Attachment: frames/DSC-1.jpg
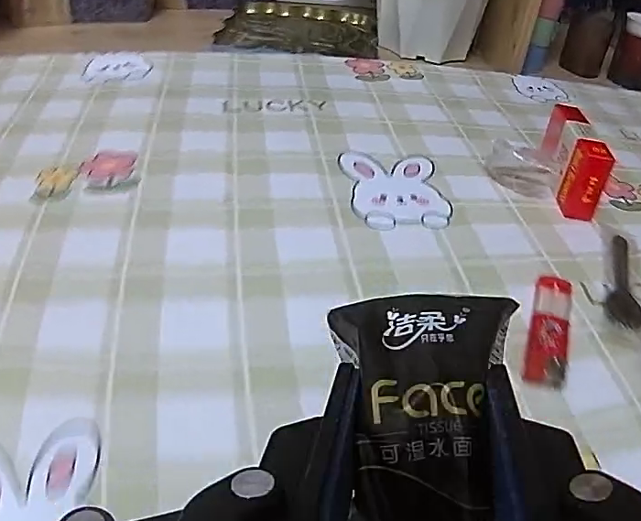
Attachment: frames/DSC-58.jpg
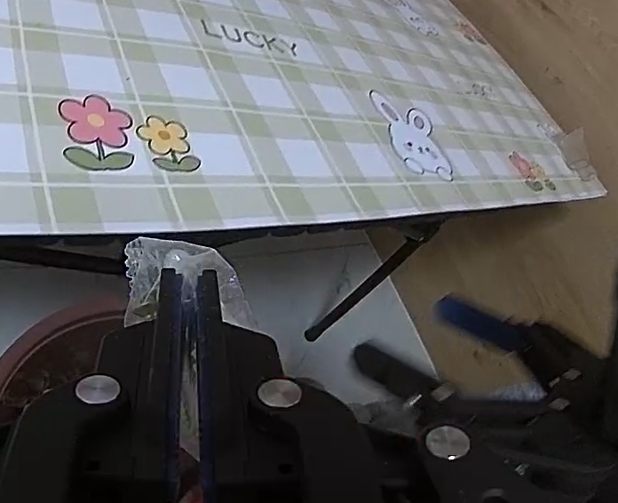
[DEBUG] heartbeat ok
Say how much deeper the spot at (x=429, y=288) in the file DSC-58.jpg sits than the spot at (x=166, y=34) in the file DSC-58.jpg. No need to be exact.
715 millimeters

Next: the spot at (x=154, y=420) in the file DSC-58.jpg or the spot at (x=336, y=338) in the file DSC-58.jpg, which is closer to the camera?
the spot at (x=154, y=420) in the file DSC-58.jpg

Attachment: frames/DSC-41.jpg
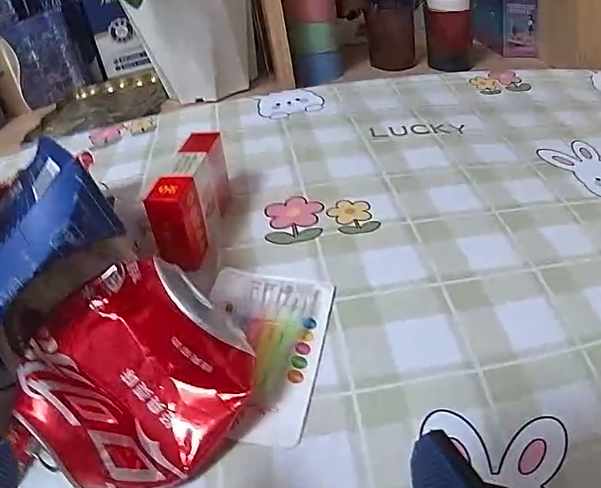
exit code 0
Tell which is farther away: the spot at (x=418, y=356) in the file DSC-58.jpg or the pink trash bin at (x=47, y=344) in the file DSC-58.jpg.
the spot at (x=418, y=356) in the file DSC-58.jpg

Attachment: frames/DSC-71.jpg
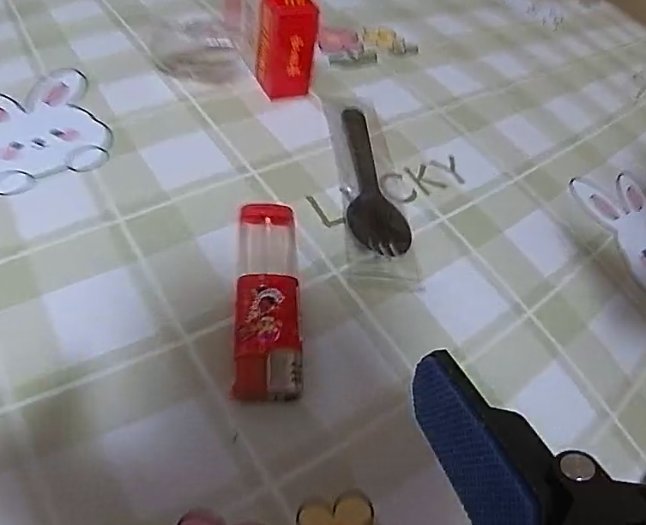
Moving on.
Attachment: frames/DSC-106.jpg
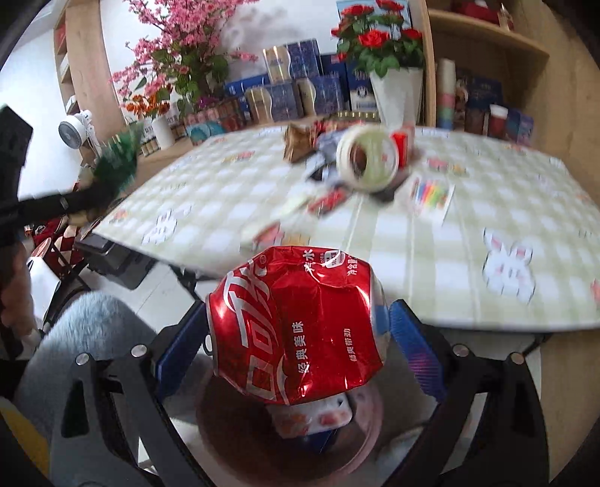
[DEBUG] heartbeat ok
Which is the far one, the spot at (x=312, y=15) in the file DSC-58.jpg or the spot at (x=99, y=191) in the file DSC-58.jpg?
the spot at (x=312, y=15) in the file DSC-58.jpg

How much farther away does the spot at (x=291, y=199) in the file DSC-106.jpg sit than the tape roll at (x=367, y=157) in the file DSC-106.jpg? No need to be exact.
54 millimeters

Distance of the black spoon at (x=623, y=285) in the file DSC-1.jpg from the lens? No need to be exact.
333 millimeters

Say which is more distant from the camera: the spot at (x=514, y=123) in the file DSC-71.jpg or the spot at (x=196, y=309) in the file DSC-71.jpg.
the spot at (x=514, y=123) in the file DSC-71.jpg

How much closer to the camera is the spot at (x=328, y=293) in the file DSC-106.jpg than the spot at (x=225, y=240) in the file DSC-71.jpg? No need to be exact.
99 millimeters

